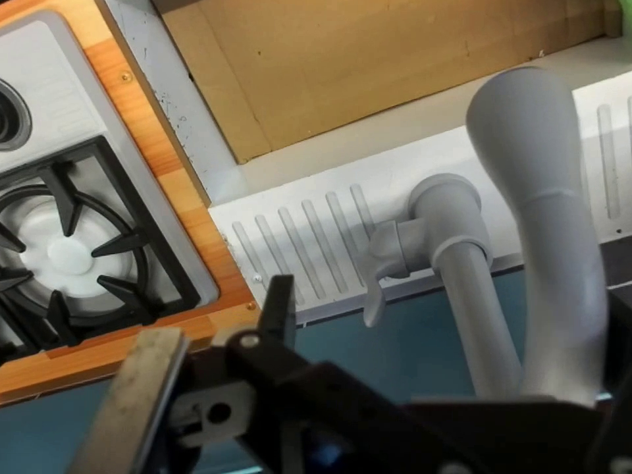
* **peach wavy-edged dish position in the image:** peach wavy-edged dish not found
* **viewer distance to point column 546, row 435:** 8 cm
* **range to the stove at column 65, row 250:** 34 cm
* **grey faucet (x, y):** column 473, row 309
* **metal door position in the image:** metal door not found
